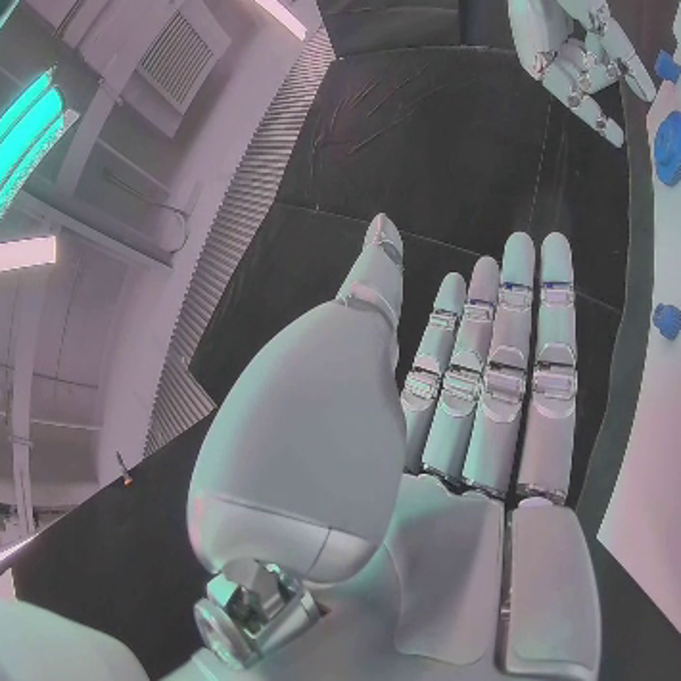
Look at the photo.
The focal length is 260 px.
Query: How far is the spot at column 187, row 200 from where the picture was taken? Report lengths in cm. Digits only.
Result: 142.1
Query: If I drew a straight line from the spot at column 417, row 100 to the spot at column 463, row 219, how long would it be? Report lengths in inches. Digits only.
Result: 18.0
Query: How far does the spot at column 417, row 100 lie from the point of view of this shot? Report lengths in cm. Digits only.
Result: 77.1
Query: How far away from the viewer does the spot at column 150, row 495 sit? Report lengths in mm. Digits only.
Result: 623
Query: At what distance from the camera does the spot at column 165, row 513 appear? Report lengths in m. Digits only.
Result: 0.609
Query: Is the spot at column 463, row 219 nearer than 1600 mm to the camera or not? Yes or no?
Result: Yes.
